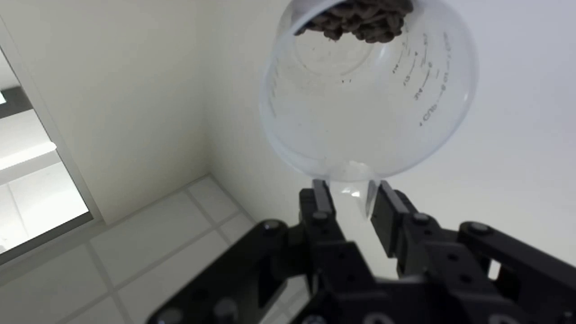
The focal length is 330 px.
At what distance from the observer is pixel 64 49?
2.620 ft

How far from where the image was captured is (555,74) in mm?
407

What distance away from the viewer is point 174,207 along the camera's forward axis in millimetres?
1450

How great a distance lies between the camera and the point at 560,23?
380 millimetres

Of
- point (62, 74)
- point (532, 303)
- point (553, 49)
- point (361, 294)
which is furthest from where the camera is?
point (62, 74)

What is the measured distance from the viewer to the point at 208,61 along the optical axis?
1.051m

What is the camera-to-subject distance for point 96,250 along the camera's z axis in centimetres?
131.6

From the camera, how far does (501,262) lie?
10.9cm

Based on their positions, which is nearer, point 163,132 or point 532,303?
point 532,303

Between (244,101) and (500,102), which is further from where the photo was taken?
(244,101)

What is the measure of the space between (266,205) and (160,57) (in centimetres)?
59.8

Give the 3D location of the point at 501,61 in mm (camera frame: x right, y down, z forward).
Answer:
(281, -133, 433)

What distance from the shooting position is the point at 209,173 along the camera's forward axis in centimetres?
151.6

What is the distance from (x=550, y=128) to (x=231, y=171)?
41.14 inches

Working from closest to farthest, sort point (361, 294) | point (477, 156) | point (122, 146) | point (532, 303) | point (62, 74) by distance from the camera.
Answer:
point (361, 294) < point (532, 303) < point (477, 156) < point (62, 74) < point (122, 146)

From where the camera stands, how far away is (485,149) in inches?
19.83

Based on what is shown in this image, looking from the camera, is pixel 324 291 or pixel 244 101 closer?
pixel 324 291

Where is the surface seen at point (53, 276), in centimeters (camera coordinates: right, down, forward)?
(-88.2, 42.7, 124.6)

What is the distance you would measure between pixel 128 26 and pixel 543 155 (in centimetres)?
92.5

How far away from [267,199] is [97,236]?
74.4 centimetres

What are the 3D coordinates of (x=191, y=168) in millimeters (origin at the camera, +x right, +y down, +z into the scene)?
(-418, 24, 1427)

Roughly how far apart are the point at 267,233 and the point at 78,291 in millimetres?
1425

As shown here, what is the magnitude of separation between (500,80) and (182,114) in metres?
0.992
